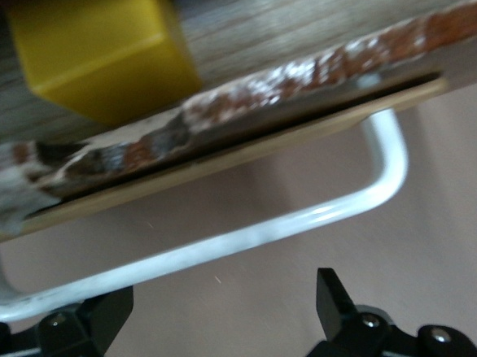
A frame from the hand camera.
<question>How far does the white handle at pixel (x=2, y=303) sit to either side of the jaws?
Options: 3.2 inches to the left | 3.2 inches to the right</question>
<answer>3.2 inches to the left</answer>
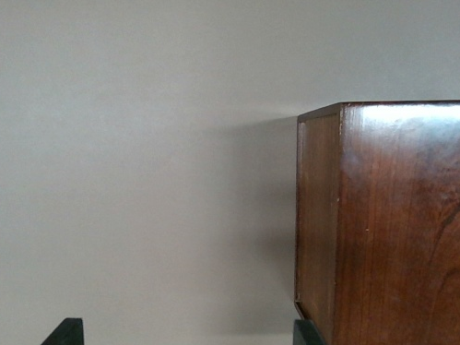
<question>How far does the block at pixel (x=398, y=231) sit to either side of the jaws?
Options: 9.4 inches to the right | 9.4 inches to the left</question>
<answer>9.4 inches to the right</answer>
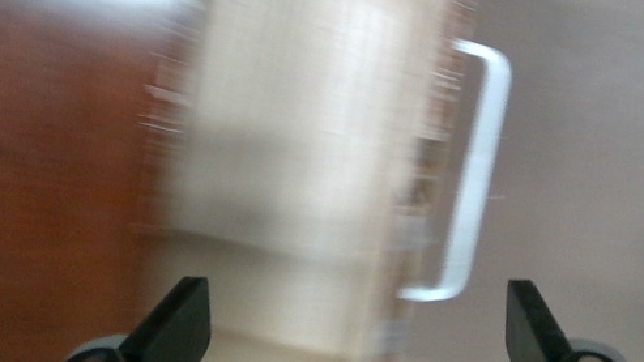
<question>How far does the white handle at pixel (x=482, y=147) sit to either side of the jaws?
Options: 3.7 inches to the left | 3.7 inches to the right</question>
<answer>3.7 inches to the right</answer>
